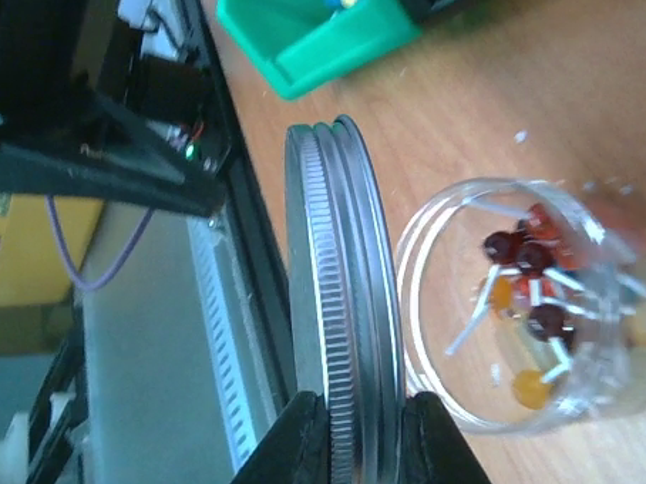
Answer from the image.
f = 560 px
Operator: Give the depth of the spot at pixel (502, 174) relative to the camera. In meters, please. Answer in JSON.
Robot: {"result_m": 0.245}
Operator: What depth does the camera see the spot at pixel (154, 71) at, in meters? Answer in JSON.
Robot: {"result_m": 0.492}
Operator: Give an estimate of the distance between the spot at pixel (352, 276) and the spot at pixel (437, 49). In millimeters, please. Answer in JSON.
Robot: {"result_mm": 234}
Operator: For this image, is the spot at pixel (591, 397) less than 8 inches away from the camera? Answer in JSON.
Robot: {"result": true}
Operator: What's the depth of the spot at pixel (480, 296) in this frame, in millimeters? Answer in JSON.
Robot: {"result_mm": 249}
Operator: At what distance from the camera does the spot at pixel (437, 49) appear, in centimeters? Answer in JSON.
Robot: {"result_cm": 28.9}
